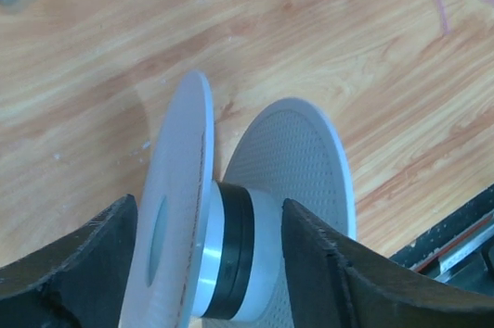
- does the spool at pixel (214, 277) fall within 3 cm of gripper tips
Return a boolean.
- False
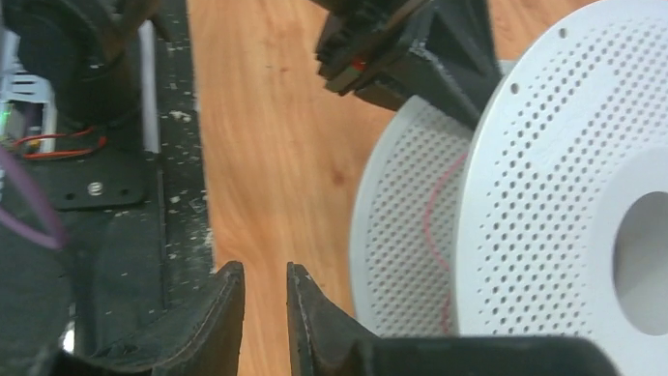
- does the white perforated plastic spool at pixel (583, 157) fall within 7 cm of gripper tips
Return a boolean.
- False
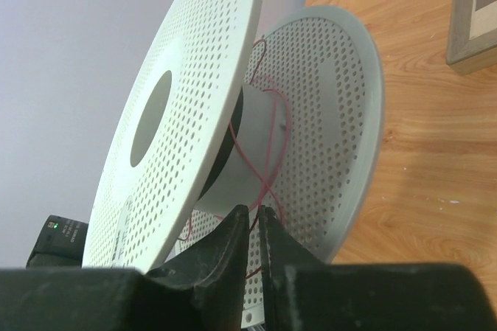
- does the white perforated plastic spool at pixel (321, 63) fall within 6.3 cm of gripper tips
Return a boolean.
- False
